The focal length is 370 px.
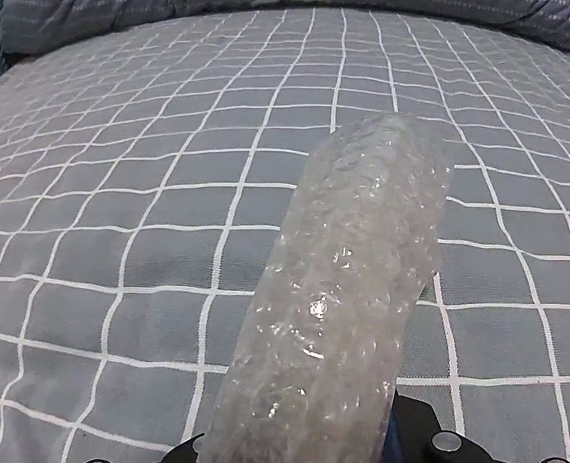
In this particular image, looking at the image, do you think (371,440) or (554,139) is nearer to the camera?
(371,440)

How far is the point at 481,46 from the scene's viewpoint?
0.463 metres

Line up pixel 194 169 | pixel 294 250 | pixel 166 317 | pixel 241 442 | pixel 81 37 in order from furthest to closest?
pixel 81 37 > pixel 194 169 > pixel 166 317 > pixel 294 250 > pixel 241 442

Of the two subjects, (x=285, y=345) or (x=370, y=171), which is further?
(x=370, y=171)

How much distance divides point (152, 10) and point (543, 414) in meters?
0.801

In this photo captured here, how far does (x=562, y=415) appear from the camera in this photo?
0.342 ft

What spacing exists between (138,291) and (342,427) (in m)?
0.122

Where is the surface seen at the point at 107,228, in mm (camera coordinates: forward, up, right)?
(191, 5, -98)

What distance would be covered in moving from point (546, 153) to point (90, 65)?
1.939 feet

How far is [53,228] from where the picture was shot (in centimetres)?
19.7

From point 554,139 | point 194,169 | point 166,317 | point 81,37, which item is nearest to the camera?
point 166,317

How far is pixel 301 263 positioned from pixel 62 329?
0.129 m

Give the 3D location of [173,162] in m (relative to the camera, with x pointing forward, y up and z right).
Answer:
(0.235, 0.046, -0.073)

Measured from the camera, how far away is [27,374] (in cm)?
13.4

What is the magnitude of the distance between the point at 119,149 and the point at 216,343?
0.191 metres

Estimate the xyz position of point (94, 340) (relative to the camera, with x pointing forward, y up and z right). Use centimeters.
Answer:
(14.5, -4.5, -8.6)

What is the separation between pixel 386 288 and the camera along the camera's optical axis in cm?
9.3

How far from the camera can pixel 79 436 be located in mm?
112

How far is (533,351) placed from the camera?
0.412 feet

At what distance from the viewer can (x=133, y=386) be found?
0.129 meters

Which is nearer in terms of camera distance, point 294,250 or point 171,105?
point 294,250

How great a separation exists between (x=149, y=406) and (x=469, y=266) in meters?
0.152

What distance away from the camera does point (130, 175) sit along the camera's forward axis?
0.230 meters
